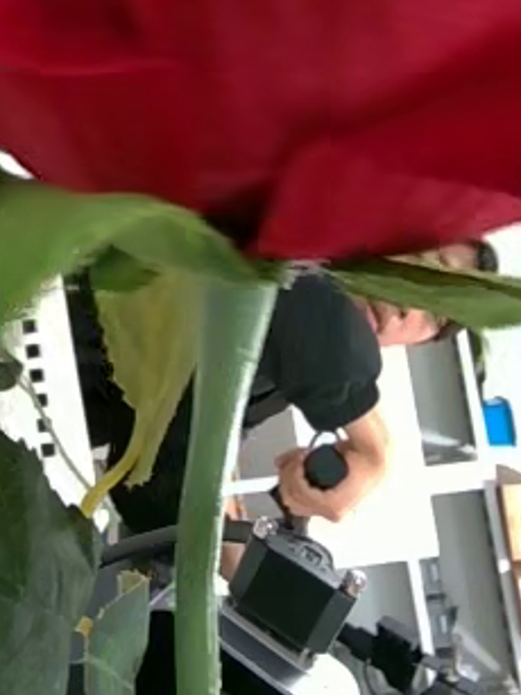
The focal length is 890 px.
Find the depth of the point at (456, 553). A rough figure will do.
approx. 501 cm
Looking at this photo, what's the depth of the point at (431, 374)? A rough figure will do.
approx. 502 cm
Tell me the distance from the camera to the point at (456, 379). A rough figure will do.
approx. 502 cm
